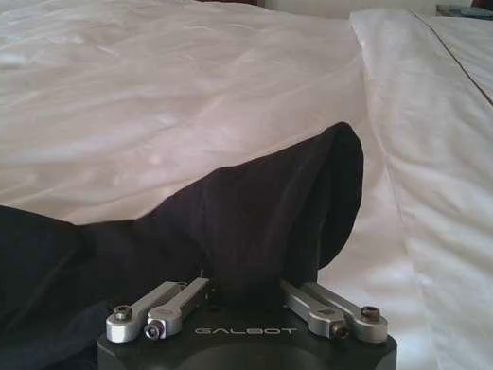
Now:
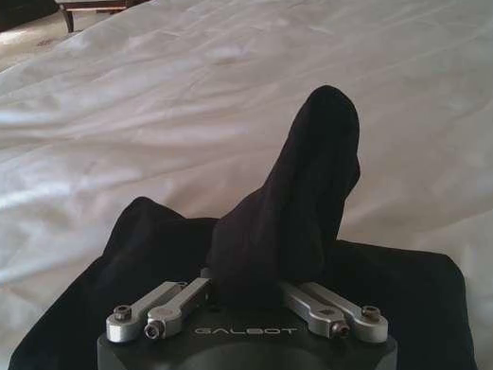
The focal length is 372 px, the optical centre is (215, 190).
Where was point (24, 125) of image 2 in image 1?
out of view
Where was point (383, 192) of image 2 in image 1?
[75, 180]
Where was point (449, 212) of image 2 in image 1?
[114, 195]
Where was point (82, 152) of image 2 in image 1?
out of view
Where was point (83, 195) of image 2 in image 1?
out of view
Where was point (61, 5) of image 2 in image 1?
out of view
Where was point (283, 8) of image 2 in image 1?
[87, 27]
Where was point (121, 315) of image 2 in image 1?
on the gripper
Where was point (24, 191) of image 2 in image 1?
out of view
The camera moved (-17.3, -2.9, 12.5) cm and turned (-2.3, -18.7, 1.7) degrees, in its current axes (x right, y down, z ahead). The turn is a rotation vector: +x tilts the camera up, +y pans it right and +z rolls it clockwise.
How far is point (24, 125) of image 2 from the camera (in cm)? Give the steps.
In image 1: out of view, so can't triangulate
Estimated depth ≈ 53.9 cm
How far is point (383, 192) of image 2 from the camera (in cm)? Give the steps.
In image 1: (75, 180)
Lens distortion: small
With the camera's turn undone = (75, 180) rotated by (2.3, 18.7, -1.7) degrees = (202, 168)
Shift in x = 202 - 383 = -181 px
Pixels from centre = 202 - 215 = -13 px
Depth = (focal length × move right - pixels from centre × move ahead) / shift = (372 × (-17.3) - (-13) × 12.5) / (-181) = (-6435.6 - (-162.5)) / (-181) = -6273.1 / (-181) = 34.7 cm
